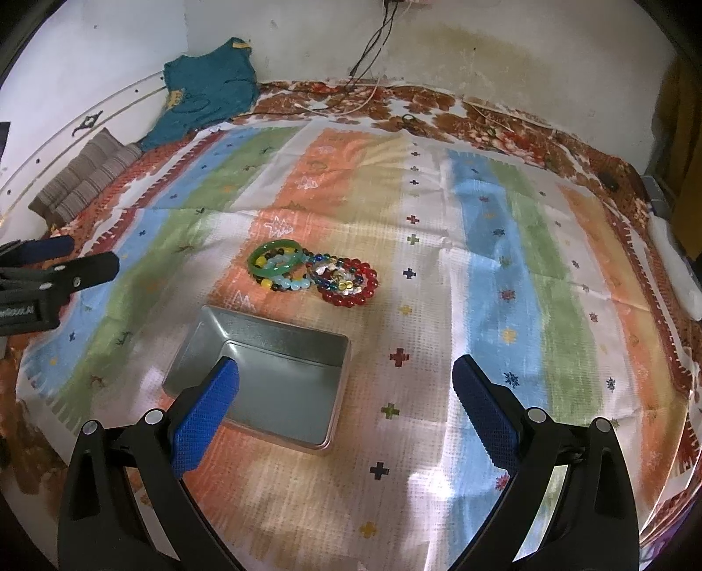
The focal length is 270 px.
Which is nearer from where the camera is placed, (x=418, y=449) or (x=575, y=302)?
(x=418, y=449)

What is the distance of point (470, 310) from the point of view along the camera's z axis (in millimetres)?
302

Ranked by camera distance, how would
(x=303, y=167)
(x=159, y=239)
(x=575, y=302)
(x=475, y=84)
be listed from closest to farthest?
(x=575, y=302)
(x=159, y=239)
(x=303, y=167)
(x=475, y=84)

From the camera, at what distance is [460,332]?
27.8cm

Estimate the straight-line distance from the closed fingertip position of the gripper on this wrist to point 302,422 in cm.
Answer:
13.2

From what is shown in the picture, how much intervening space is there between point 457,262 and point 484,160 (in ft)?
1.31

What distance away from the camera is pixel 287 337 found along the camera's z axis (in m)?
0.23

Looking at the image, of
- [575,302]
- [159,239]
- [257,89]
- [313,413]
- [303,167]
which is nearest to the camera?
[313,413]

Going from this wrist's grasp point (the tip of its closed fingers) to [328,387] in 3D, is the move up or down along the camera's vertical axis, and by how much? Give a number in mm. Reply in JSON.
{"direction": "down", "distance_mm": 57}

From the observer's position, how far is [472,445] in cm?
20.2

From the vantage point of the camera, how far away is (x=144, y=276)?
0.31 metres

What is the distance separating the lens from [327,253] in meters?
0.35

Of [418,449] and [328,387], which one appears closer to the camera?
[418,449]

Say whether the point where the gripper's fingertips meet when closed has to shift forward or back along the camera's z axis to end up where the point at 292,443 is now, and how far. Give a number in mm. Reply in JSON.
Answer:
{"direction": "forward", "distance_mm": 28}

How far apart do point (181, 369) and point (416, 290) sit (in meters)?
0.26

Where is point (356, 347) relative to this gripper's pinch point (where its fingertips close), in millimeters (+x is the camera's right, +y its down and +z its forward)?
(5, 26, 146)

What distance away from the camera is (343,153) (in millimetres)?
517

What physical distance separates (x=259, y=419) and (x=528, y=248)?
1.463ft

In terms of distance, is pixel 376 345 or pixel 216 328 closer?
pixel 216 328

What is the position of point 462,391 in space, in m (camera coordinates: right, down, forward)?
(0.047, 0.044, 0.101)

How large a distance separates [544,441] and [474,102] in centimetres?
100.8

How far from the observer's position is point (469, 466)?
0.19m

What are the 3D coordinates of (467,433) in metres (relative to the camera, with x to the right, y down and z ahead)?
(0.111, 0.138, 0.211)

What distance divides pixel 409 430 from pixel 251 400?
0.484ft

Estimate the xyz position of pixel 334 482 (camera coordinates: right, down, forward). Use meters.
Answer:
(-0.013, 0.162, 0.182)

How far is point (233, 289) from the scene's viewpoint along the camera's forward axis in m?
0.31

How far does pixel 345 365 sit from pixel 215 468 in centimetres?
15.6
